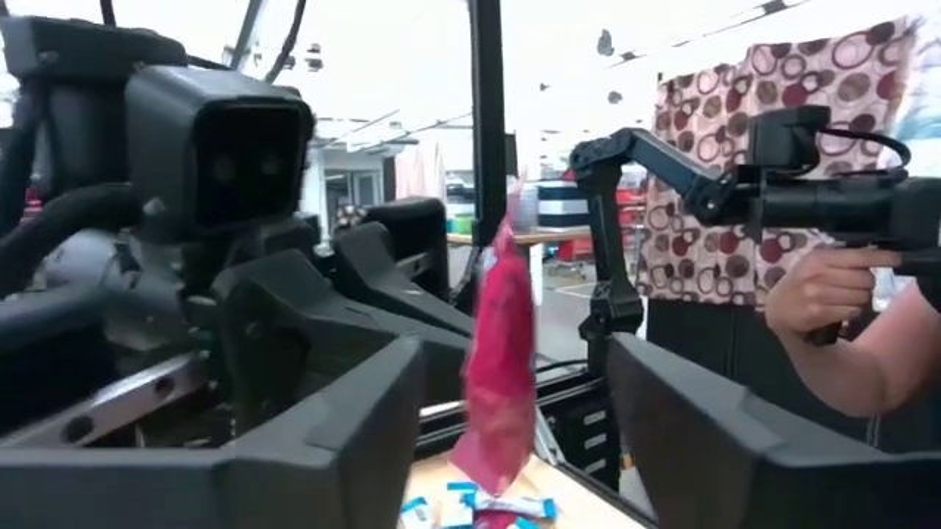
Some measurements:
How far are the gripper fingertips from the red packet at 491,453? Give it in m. 0.024 meters away.
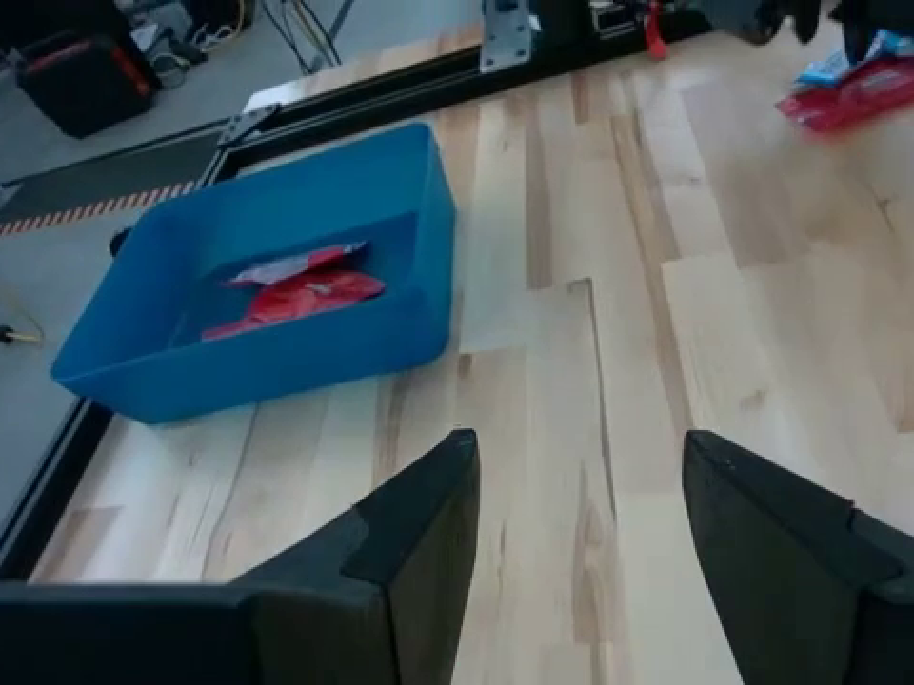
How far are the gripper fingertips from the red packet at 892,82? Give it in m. 0.439 meters away.
